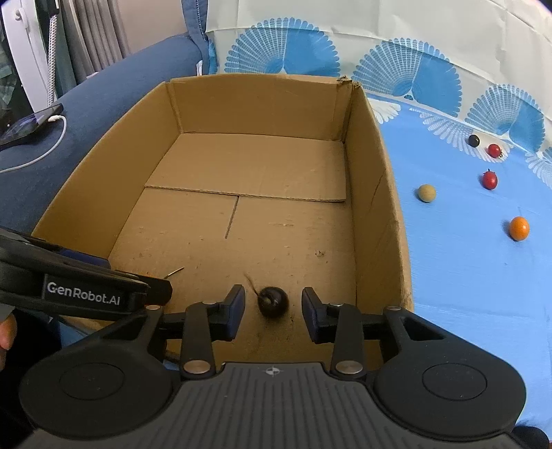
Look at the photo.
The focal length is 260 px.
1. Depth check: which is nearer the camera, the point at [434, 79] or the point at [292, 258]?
The point at [292, 258] is closest.
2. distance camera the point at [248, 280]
About 9.5 inches.
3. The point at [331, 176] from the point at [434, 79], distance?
Looks like 16.1 inches.
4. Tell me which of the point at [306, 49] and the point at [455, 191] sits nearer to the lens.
The point at [455, 191] is closest.
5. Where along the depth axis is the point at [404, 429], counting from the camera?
Approximately 1.4 inches.
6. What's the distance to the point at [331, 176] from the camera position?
12.5 inches from the camera.
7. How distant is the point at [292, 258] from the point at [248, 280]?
Around 1.9 inches, point to point.
